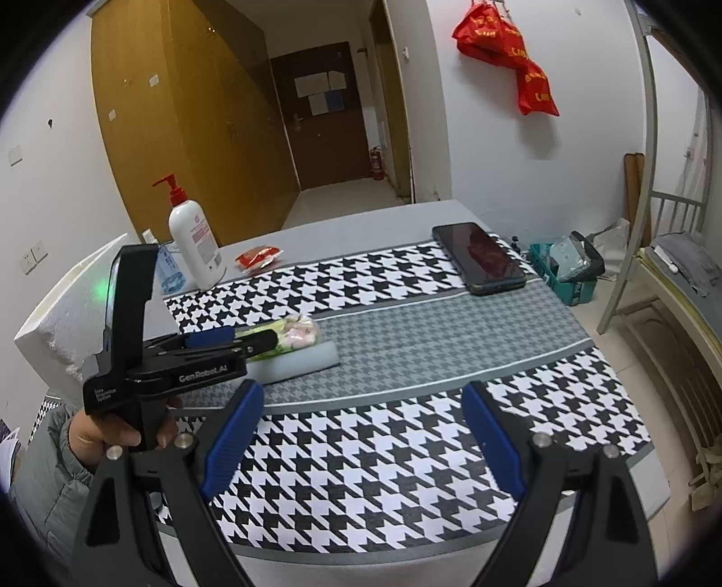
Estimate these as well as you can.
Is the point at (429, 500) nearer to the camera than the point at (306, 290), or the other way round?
the point at (429, 500)
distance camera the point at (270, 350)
23.2 cm
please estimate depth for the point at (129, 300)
12.7 cm
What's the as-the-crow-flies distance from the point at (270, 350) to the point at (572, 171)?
173.8 cm
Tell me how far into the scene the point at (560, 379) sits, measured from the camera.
18.9 cm
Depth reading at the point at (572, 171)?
108.7 cm
